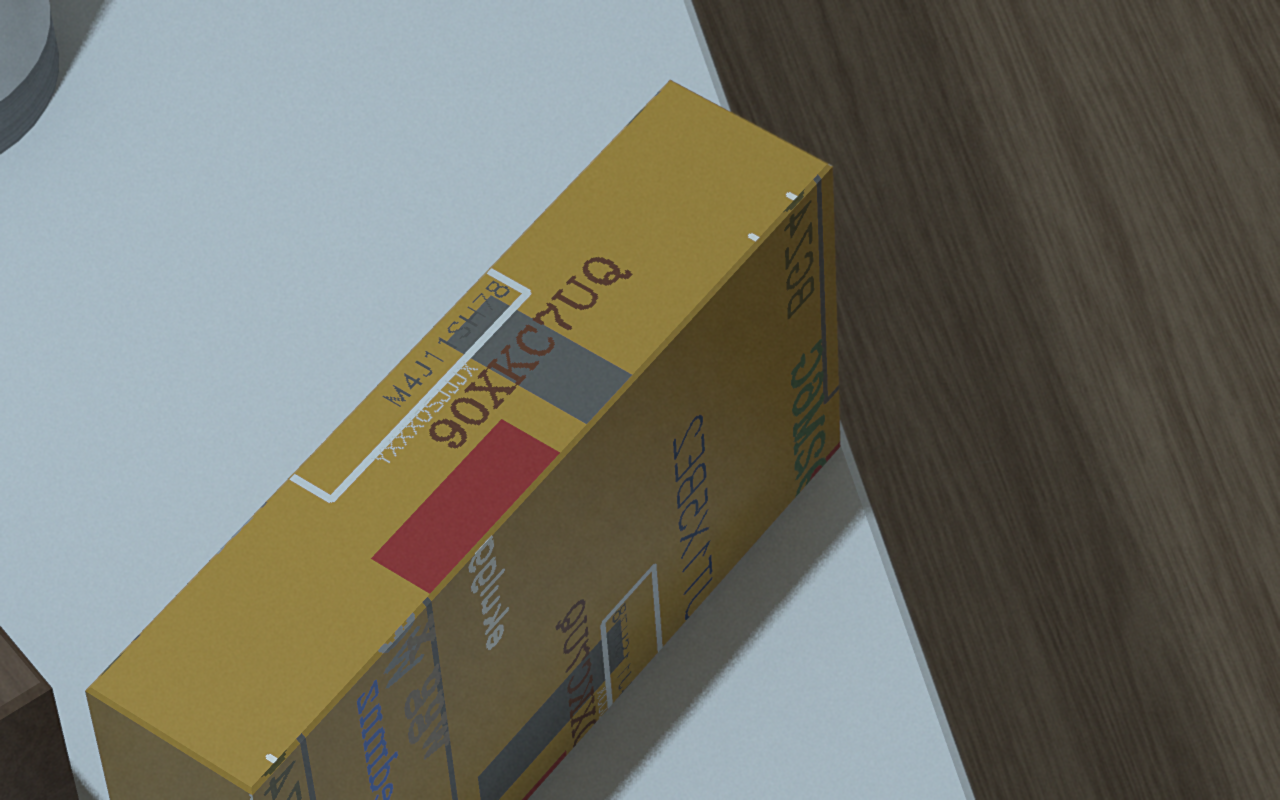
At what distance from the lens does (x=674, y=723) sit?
101.5cm

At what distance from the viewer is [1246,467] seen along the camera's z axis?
1962 millimetres

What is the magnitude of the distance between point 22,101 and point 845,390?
0.91 meters

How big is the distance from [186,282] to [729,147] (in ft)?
0.49

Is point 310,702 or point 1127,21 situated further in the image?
point 1127,21

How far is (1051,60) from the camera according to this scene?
208.8 cm

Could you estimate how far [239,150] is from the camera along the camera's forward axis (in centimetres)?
110.8

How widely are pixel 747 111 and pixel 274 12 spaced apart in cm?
95.6

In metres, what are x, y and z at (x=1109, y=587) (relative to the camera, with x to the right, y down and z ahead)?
(0.171, 0.068, 1.931)

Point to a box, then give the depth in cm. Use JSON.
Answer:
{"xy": [513, 495], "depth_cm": 94.0}

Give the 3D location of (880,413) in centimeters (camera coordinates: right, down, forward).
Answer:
(9.0, 0.5, 198.5)

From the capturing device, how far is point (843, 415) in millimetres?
1985

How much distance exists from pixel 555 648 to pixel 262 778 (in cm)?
9.3

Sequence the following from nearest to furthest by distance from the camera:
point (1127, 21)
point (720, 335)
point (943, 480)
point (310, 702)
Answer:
point (310, 702) < point (720, 335) < point (943, 480) < point (1127, 21)

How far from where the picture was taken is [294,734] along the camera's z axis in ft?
2.99

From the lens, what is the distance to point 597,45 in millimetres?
1121

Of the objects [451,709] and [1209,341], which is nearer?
[451,709]

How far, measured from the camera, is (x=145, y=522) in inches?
41.34
